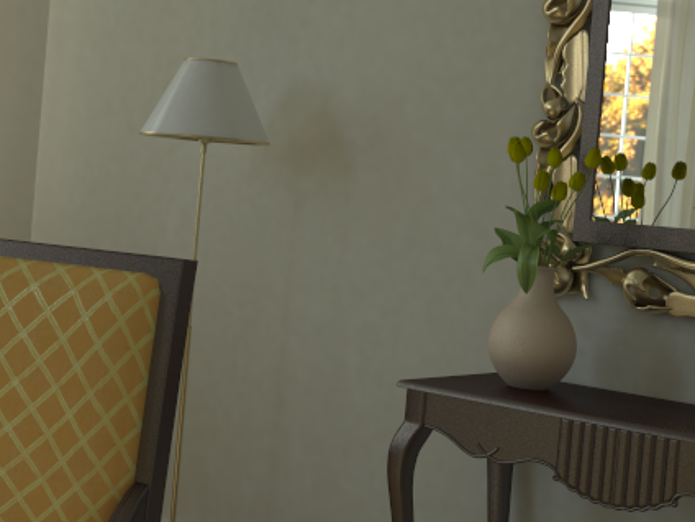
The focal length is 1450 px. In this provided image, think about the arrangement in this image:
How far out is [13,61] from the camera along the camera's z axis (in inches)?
199

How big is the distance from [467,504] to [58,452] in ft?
6.82

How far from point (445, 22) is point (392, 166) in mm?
433

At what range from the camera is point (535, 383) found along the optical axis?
3.50 metres

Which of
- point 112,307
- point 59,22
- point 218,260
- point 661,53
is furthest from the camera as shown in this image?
point 59,22

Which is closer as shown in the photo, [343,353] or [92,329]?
[92,329]

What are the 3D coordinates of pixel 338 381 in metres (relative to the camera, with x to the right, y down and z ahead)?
(-0.03, 0.35, 4.27)

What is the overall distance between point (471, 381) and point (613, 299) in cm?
45

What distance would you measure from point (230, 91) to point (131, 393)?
6.93 feet

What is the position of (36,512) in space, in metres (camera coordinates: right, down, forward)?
(-0.45, 0.36, 2.09)

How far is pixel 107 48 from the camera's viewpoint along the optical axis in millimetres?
4888

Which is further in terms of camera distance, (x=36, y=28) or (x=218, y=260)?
(x=36, y=28)

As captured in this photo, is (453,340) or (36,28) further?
(36,28)

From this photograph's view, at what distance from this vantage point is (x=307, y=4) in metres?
4.36

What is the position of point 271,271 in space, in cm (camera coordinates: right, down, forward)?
(-23, 3, 443)

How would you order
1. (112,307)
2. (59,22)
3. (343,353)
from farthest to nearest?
(59,22) > (343,353) > (112,307)

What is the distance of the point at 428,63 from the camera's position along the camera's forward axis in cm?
409

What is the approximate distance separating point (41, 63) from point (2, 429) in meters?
3.16

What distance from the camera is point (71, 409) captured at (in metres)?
2.09

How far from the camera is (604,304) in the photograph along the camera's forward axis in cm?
375

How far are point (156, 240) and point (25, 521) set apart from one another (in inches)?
105

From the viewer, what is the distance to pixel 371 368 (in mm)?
4195

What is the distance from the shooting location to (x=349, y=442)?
4238 mm
